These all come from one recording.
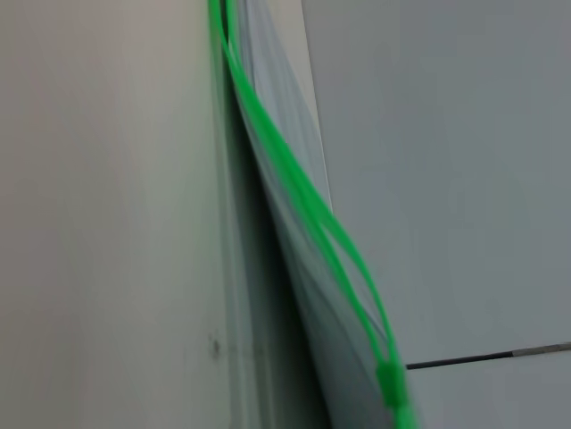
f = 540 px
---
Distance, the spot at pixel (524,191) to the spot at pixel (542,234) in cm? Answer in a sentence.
They're about 3cm apart.
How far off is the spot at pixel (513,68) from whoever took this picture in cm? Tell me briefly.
About 43cm from the camera.
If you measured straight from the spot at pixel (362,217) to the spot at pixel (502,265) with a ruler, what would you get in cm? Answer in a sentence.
I'd say 11cm.
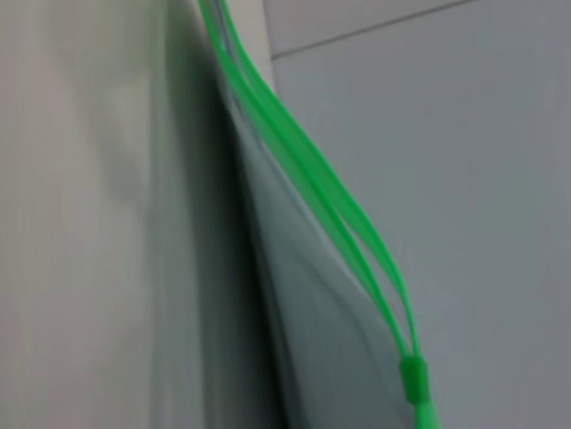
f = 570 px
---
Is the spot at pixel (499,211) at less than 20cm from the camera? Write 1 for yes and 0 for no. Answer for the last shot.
0
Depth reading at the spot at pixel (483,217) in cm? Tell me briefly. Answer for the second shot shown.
39cm or so.
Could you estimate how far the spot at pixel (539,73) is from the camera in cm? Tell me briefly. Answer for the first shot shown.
Looks like 42cm.
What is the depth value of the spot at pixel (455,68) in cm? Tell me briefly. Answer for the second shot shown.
Somewhere near 41cm.
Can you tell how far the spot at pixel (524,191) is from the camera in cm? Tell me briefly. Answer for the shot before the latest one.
Somewhere near 40cm.
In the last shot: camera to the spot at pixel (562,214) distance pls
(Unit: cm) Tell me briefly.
38cm.
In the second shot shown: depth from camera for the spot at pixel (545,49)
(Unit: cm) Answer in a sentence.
The camera is 40cm from the spot at pixel (545,49).
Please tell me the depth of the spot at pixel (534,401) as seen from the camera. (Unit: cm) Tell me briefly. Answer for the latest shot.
36cm.
